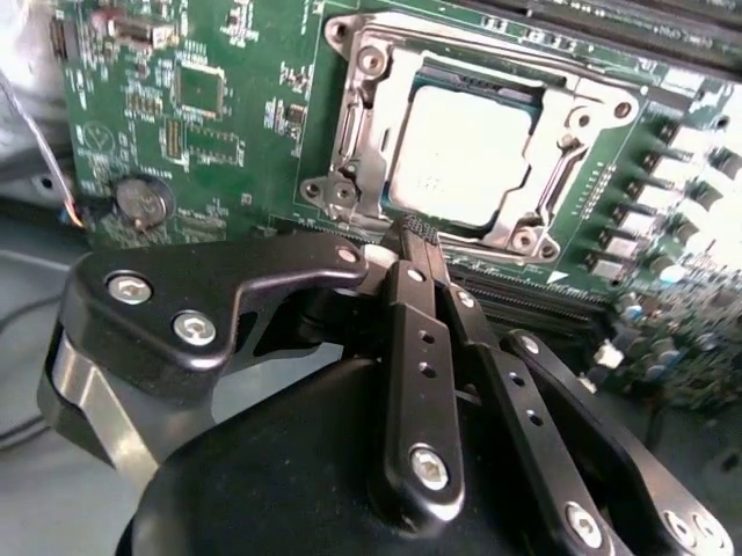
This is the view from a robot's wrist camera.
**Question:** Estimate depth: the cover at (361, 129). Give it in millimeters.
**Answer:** About 154 mm.

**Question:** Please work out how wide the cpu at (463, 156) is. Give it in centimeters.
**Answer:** About 4.4 cm.

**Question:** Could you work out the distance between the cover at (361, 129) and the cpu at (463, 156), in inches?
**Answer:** About 1.4 in.

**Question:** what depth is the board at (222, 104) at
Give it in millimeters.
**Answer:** About 162 mm.

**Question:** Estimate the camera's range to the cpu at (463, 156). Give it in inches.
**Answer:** About 6.1 in.

